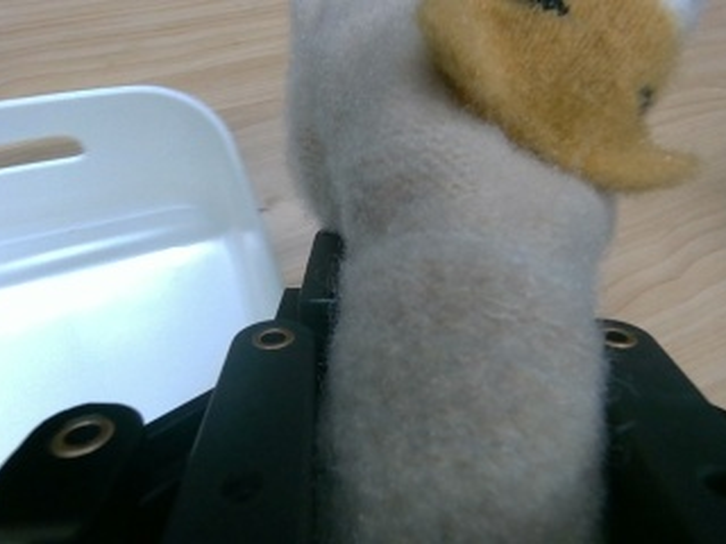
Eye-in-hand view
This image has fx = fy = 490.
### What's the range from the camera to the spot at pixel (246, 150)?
30.5 centimeters, roughly.

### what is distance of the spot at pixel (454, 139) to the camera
Depth: 7.7 centimeters.

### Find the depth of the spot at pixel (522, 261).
Maybe 7.1 centimeters.

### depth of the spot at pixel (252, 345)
About 8.0 centimeters.

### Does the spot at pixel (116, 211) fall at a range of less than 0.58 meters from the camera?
yes

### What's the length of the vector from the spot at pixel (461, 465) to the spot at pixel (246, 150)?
27.6 centimeters or so.

